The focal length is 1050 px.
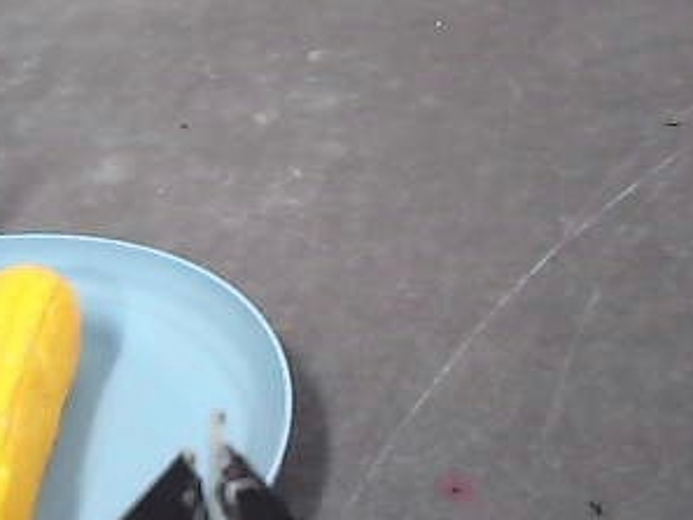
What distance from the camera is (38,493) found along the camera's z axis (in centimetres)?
27.9

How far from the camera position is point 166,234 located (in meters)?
0.43

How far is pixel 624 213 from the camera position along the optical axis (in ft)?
1.42

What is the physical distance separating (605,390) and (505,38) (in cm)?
30.7

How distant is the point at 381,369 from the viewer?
1.146 ft

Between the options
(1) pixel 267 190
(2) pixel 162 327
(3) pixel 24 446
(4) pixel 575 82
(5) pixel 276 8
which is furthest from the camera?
(5) pixel 276 8

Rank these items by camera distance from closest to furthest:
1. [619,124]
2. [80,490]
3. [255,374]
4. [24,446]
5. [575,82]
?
[24,446]
[80,490]
[255,374]
[619,124]
[575,82]

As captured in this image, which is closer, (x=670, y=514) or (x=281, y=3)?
(x=670, y=514)

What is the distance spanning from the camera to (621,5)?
2.091 feet

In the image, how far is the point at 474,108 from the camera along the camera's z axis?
20.57 inches

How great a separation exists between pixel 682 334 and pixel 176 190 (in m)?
0.21

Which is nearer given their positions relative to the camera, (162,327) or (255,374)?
(255,374)

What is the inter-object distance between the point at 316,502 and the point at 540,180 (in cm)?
21.1

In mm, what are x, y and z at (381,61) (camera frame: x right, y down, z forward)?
(19, -108, 581)

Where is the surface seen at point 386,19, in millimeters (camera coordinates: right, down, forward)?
(23, -143, 635)

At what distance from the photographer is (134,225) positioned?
17.14 inches

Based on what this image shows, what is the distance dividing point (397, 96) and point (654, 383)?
24.2 cm

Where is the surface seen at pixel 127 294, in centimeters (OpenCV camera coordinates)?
(-7.8, 1.2, 36.7)

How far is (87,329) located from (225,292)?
5.4 cm

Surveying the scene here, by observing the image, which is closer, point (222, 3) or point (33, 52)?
point (33, 52)

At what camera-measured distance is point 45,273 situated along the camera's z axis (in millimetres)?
332

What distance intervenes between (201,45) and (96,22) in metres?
0.09

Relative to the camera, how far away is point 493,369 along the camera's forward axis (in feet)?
1.14
